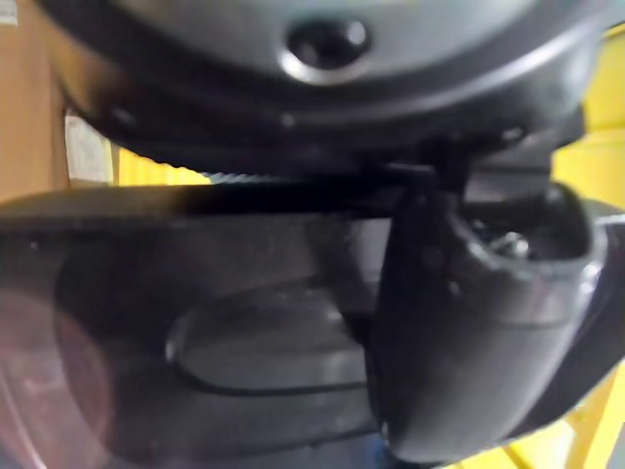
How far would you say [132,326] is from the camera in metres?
0.079

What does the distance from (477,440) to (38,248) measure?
4.42 inches

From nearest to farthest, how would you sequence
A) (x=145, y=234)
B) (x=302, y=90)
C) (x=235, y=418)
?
1. (x=302, y=90)
2. (x=145, y=234)
3. (x=235, y=418)

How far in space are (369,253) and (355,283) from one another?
0.036 feet

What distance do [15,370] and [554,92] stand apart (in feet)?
0.458

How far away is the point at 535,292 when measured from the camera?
0.047m

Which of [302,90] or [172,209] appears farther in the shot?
[172,209]

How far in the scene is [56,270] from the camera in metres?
0.070

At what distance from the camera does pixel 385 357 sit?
0.249ft

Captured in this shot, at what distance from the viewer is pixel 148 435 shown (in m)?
0.096

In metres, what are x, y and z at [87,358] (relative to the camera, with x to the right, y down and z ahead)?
(-0.067, 0.030, 0.082)

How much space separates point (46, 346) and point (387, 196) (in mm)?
99

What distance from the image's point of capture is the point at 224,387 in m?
0.093

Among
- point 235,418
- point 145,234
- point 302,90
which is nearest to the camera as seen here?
point 302,90

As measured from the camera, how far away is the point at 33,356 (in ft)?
0.254

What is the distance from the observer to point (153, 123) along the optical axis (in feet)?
0.164

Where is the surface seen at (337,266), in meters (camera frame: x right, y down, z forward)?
(0.003, 0.004, 0.080)

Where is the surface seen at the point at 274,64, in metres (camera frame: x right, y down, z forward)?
(-0.008, -0.028, 0.044)

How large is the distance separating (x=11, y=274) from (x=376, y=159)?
89 millimetres

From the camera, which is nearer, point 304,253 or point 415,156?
point 415,156

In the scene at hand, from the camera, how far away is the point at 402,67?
0.147 ft
